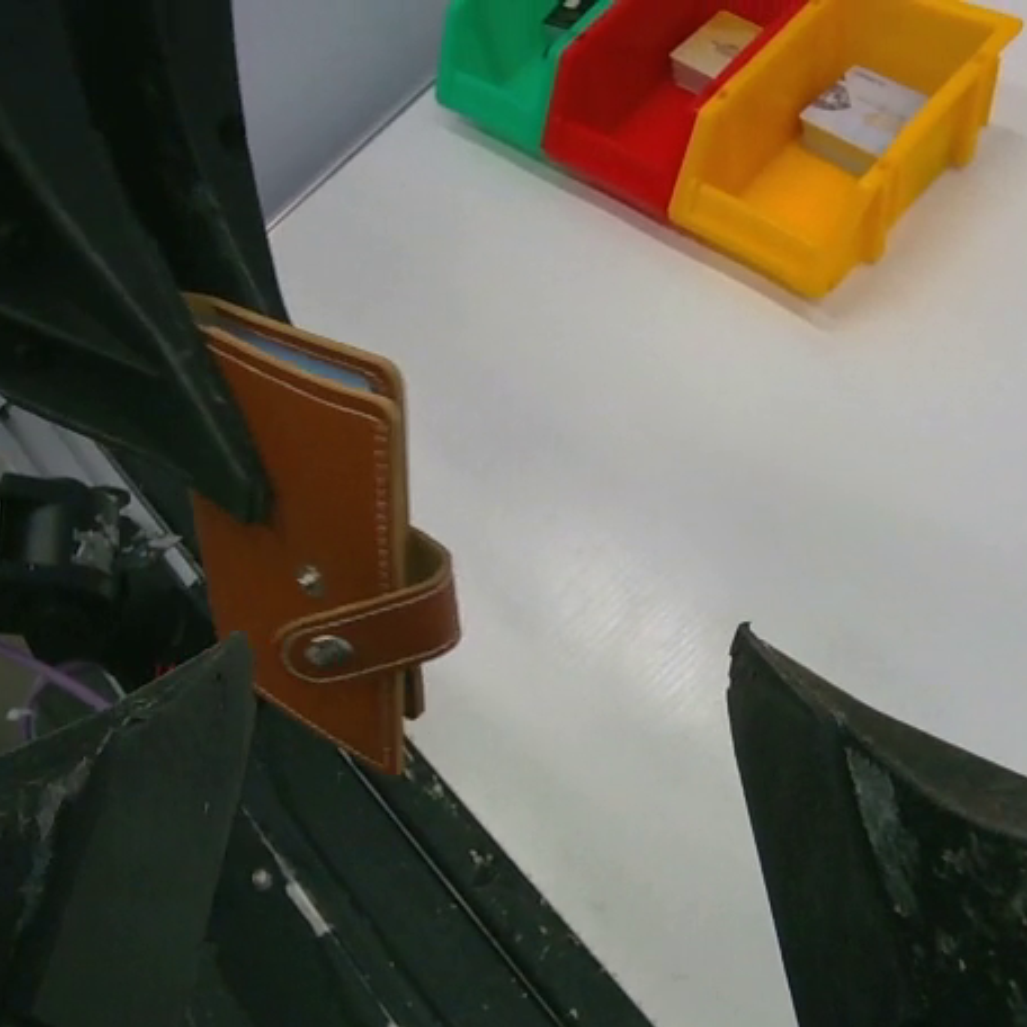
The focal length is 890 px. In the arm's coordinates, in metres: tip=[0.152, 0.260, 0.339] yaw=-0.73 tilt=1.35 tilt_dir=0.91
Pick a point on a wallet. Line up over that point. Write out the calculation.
Wallet: at (341, 595)
Going straight down, the gripper lands at: (701, 873)
Error right in the image ≈ -0.045 m
Error up in the image ≈ 0.031 m
Image right, in the arm's axes = (cos(yaw), sin(yaw)) = (cos(-0.73), sin(-0.73)) = (0.745, -0.667)
Image up, in the arm's axes = (-sin(yaw), cos(yaw)) = (0.667, 0.745)
Move = error right × image right + error up × image up = -0.045 × (0.745, -0.667) + 0.031 × (0.667, 0.745) = (-0.013, 0.053) m
Goal = tip + move = (0.152, 0.260) + (-0.013, 0.053) = (0.139, 0.313) m
Length of the move = √((-0.013)² + 0.053²) = 0.055 m
Lined up before moving (within 0.02 m)? 0.055 ≥ 0.02, so no
